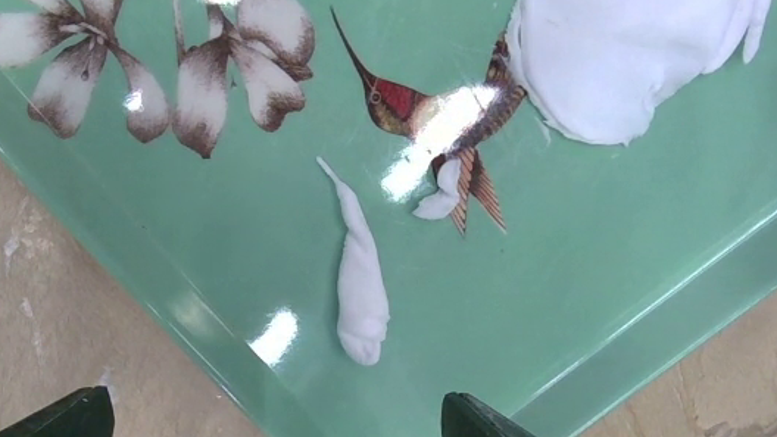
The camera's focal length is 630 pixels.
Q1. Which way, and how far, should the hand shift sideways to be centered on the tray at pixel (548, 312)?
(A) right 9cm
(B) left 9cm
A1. A

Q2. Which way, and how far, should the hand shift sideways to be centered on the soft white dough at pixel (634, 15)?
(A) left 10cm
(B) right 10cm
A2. B

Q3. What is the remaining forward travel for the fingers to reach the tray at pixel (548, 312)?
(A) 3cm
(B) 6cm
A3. B

